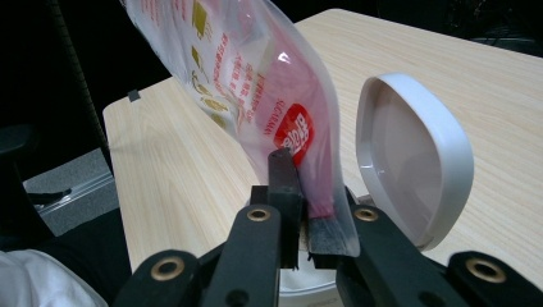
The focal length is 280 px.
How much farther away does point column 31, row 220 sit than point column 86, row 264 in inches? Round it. Approximately 4 inches
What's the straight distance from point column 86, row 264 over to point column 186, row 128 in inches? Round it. Approximately 9 inches
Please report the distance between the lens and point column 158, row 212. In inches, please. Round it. Approximately 13 inches
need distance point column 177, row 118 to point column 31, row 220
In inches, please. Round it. Approximately 12 inches
